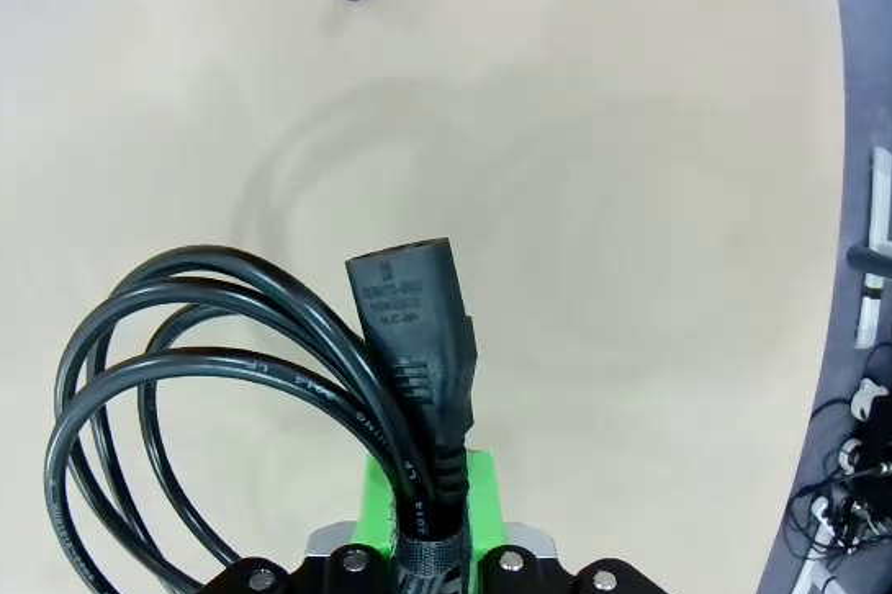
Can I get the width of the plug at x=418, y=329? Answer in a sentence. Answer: The physical width of the plug at x=418, y=329 comes out to 1.8 cm.
